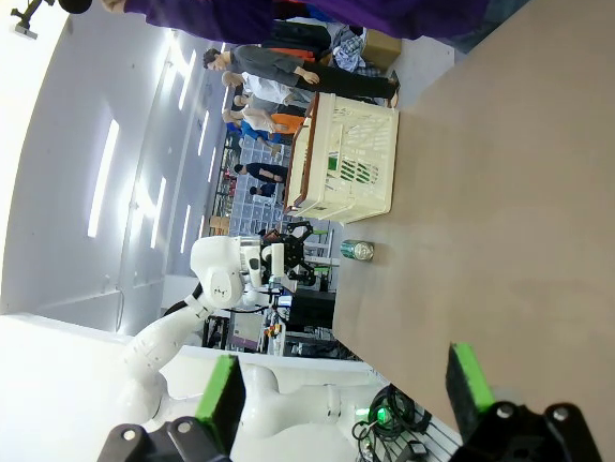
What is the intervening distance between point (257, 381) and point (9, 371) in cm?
183.6

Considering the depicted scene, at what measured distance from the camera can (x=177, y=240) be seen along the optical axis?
531.1 cm

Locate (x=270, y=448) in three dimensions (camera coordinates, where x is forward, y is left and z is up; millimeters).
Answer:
(1734, 184, -1086)

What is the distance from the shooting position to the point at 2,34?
1.509 metres

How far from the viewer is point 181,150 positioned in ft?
16.969

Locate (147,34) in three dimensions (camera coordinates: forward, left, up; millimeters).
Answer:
(3440, 1646, 2031)

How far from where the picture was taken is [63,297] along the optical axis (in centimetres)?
252.8

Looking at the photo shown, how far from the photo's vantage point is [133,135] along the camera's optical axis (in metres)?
3.549

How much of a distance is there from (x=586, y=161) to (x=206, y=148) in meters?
6.038

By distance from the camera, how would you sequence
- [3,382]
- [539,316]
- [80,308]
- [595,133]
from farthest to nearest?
1. [80,308]
2. [3,382]
3. [539,316]
4. [595,133]

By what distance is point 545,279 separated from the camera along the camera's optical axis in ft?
1.181

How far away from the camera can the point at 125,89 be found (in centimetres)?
321.5

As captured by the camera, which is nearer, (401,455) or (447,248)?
(447,248)

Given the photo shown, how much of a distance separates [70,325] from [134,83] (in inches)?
96.97

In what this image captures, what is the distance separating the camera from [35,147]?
6.603ft

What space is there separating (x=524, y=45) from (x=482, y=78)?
0.111 meters

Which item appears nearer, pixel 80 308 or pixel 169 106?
pixel 80 308

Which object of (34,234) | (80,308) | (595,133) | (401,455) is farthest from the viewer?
(80,308)

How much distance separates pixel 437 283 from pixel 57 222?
2.668m

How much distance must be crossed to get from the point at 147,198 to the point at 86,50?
204.2cm

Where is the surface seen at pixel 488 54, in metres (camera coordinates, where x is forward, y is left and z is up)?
(0.516, -0.279, 0.274)

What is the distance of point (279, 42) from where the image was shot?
413.1cm

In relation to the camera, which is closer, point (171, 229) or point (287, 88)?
point (287, 88)
